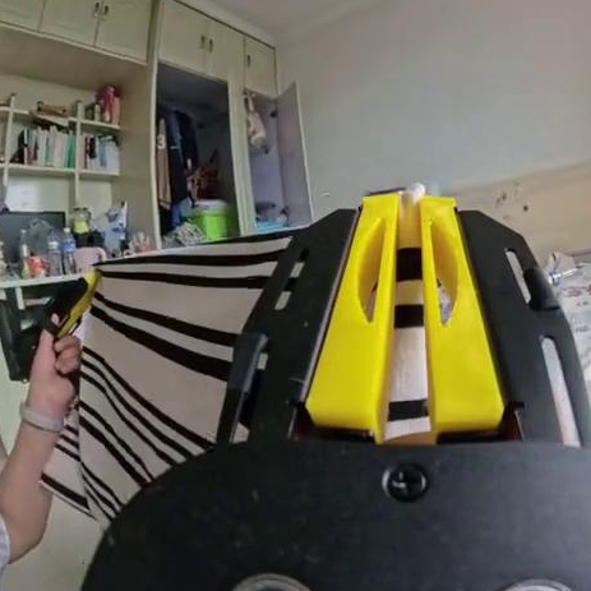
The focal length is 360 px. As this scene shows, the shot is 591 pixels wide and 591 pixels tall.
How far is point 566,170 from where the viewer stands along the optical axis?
1950mm

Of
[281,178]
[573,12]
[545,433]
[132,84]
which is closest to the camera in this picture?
[545,433]

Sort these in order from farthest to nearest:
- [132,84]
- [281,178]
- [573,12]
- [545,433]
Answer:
[281,178]
[132,84]
[573,12]
[545,433]

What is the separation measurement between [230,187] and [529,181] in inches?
97.19

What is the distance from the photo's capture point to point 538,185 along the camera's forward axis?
2.106 meters

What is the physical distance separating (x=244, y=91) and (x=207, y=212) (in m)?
1.241

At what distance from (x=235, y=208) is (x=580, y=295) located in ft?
8.541

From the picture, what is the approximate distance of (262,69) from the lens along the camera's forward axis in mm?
3229

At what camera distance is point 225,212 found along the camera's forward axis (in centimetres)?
308.5

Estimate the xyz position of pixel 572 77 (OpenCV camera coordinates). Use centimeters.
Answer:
(197.4, -154.6, 173.6)

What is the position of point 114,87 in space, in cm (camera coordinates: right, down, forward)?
(-171.6, -164.1, 270.7)

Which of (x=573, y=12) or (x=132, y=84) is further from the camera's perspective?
(x=132, y=84)

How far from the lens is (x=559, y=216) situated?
6.715ft

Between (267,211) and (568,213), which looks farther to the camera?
(267,211)

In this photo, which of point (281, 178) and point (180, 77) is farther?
point (281, 178)

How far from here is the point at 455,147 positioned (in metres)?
2.462

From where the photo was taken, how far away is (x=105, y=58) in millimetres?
2276

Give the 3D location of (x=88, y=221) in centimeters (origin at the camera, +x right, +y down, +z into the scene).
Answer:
(-168.8, -48.1, 271.7)

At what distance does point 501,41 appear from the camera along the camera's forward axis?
6.545ft

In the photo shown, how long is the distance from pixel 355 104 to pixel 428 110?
0.720 meters

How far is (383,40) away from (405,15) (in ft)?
1.004

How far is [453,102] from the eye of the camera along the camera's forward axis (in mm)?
2373

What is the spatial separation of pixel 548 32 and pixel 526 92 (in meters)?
0.559
